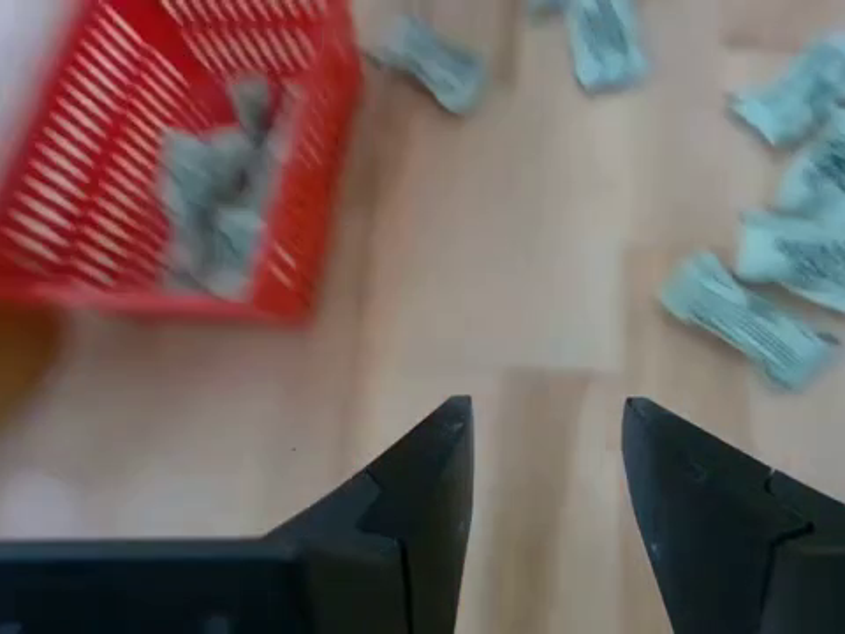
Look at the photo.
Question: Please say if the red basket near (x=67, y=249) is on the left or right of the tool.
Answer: left

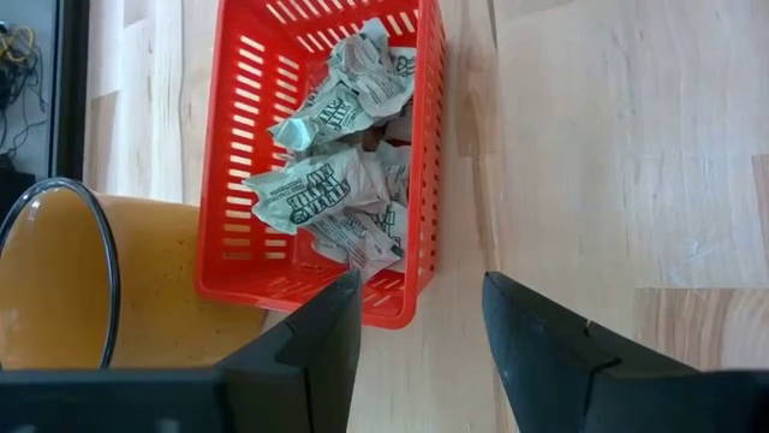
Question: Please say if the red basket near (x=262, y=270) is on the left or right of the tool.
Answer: left

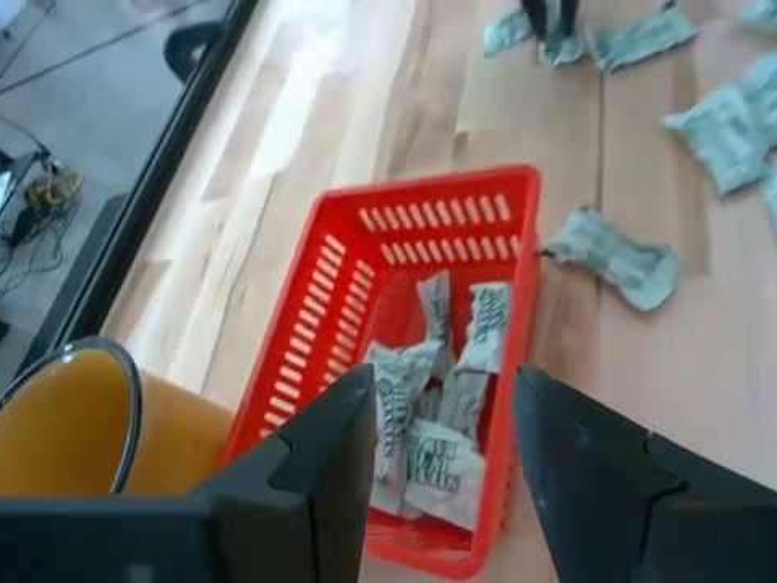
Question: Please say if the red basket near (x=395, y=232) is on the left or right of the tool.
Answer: left

